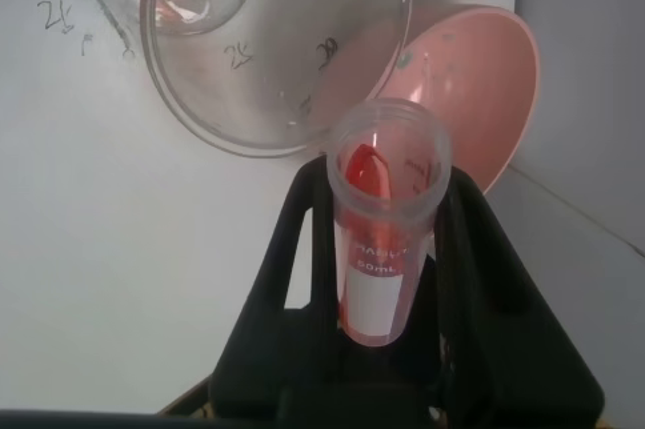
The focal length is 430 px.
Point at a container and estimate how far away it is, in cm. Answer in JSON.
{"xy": [272, 76], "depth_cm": 24.1}
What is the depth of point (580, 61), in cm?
30.8
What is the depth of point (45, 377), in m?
0.27
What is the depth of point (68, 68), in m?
0.18
